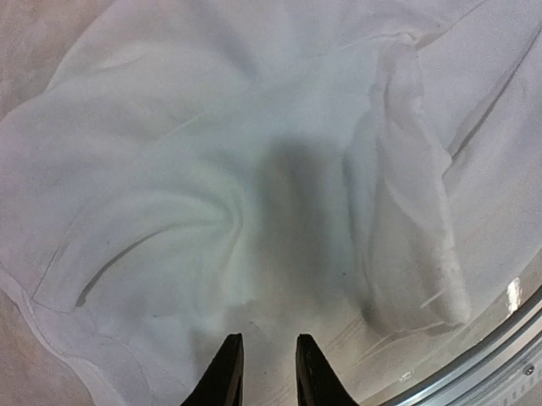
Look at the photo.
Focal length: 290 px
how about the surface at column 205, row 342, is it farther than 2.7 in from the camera Yes.
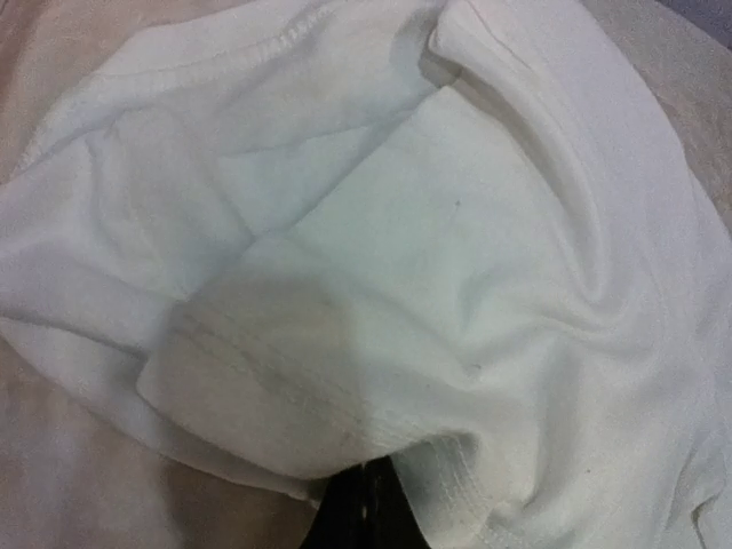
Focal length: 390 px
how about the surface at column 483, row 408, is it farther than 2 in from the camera Yes.
